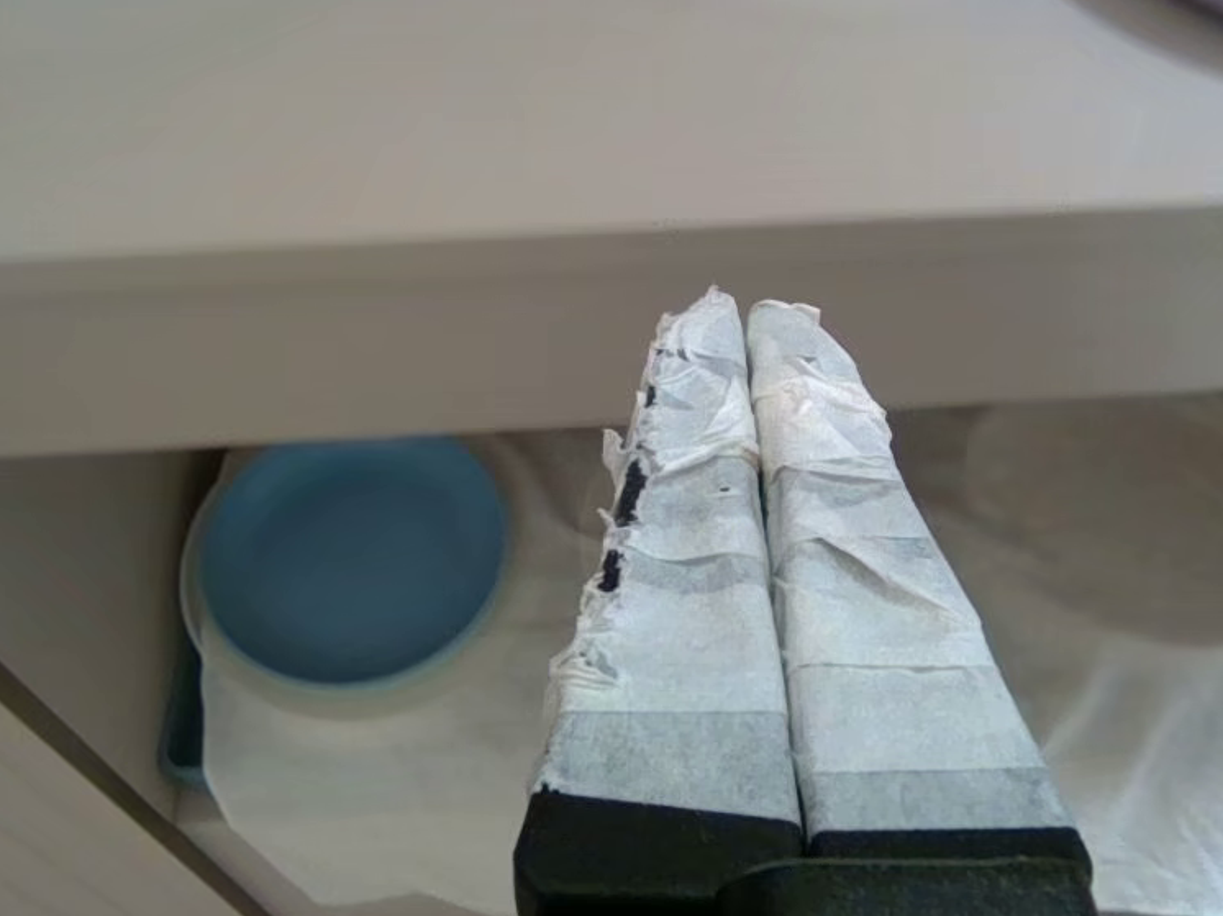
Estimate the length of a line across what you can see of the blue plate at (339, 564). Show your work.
Physical size: about 18.9 cm
Opposite edges: (201, 571), (503, 556)
Size in pixels = sqrt((503 - 201)^2 + (571 - 556)^2) = 302 px
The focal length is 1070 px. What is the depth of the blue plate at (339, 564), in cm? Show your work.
Distance from the camera = focal length * physical size / size in pixels = 1070 * 18.9 / 302 = 67.0 cm
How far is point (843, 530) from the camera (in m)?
0.098
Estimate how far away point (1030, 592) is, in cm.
68.8
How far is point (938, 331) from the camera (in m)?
0.337
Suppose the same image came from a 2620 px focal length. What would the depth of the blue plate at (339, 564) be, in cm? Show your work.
Distance from the camera = focal length * physical size / size in pixels = 2620 * 18.9 / 302 = 164.0 cm
